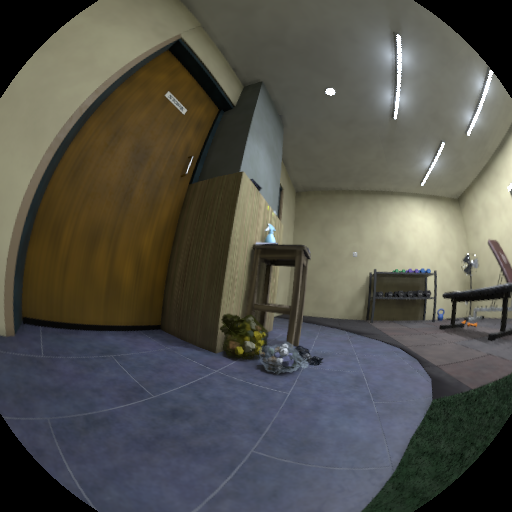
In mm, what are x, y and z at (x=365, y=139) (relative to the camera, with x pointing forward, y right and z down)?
(1938, 1616, -1719)

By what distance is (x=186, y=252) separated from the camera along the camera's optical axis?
1.05m

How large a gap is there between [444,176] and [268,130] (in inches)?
135.54

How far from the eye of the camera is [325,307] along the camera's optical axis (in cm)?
302.9

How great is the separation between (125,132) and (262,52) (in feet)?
5.42

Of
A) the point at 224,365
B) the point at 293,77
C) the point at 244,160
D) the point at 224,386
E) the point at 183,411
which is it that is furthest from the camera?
the point at 293,77

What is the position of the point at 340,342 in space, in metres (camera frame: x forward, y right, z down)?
(1.224, 0.675, 0.691)

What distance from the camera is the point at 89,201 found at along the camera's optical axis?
22.72 inches

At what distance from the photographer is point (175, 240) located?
3.665 ft

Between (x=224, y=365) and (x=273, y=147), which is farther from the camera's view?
(x=273, y=147)

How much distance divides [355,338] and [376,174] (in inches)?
114.24

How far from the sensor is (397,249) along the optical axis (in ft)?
8.78

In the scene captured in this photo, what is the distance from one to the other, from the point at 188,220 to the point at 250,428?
112.3 centimetres

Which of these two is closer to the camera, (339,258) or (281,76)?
(281,76)

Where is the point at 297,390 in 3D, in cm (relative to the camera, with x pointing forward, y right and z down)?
(51.1, 14.8, 48.0)

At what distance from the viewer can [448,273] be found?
2067 mm

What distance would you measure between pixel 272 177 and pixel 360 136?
5.516ft

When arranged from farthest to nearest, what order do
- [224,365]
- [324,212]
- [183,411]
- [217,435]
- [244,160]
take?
[324,212], [244,160], [224,365], [183,411], [217,435]

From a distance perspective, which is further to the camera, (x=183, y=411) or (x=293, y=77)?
(x=293, y=77)

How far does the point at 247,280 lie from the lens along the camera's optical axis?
1117 mm

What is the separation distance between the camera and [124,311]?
779 mm

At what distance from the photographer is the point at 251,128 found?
1.21 metres

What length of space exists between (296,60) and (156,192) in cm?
195.7
